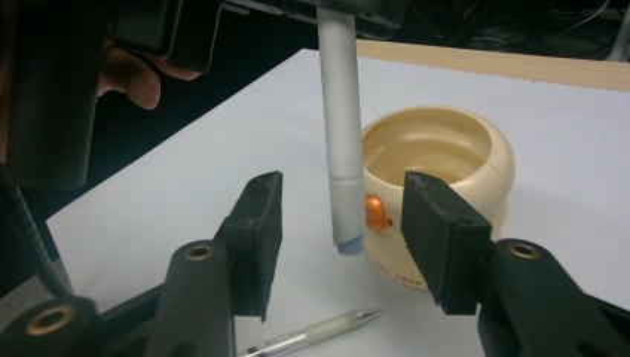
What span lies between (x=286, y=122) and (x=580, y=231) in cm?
32.8

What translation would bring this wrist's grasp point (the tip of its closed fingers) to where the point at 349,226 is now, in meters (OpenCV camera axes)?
(0.004, 0.009, 0.006)

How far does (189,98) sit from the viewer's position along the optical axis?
4.044 ft

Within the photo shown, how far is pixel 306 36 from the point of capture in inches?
61.84

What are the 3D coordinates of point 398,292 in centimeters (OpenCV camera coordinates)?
(6.1, 8.2, 23.2)

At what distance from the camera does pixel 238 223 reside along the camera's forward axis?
0.075 m

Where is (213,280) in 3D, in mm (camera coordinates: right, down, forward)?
(-19, 19, 62)

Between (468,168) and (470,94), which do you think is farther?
(470,94)

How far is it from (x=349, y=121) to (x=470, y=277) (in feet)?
0.201

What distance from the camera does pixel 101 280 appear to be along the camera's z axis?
0.314 meters

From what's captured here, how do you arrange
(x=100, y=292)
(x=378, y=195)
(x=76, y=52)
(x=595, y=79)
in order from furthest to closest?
(x=595, y=79) > (x=100, y=292) > (x=378, y=195) > (x=76, y=52)

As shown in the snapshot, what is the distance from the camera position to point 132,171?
444mm

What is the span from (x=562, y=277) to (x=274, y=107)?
1.456 feet

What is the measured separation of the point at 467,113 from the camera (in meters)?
0.207

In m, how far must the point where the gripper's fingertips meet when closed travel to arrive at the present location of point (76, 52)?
0.114

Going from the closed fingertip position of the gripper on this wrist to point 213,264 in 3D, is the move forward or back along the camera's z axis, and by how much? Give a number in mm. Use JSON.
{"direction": "back", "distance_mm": 46}

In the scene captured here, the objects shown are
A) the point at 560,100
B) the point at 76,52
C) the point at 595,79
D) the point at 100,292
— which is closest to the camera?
the point at 76,52

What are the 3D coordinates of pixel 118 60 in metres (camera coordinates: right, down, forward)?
(-0.096, -0.058, 0.157)

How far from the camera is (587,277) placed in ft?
0.677

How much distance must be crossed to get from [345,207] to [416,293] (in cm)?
14.5

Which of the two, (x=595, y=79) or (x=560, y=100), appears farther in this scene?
(x=595, y=79)

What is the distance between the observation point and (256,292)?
0.248ft

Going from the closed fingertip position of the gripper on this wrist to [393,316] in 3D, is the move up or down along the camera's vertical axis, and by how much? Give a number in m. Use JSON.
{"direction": "down", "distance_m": 0.086}

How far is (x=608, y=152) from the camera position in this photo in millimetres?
269

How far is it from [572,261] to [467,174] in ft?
0.287

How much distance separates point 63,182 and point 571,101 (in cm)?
41.8
